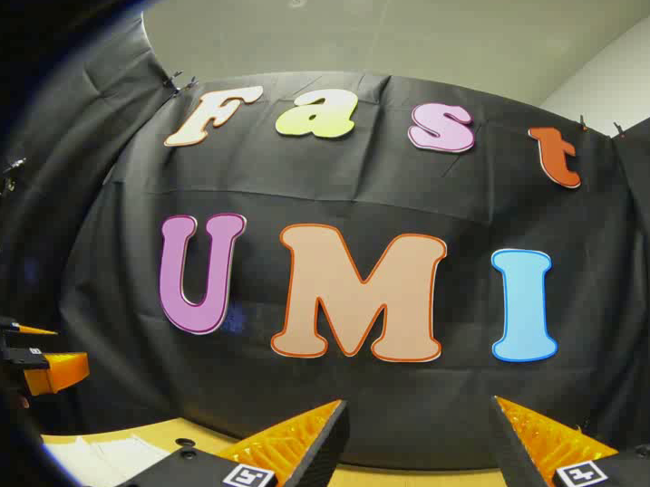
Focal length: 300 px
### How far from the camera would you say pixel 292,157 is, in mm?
It's about 730 mm away.

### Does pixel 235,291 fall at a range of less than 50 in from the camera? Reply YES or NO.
YES

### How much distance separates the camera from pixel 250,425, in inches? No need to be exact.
Roughly 21 in from the viewpoint.

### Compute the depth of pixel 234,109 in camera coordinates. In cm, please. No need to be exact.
Maybe 84 cm.

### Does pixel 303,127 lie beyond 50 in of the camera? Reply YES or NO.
NO

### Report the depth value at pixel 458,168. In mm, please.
Depth: 677 mm.

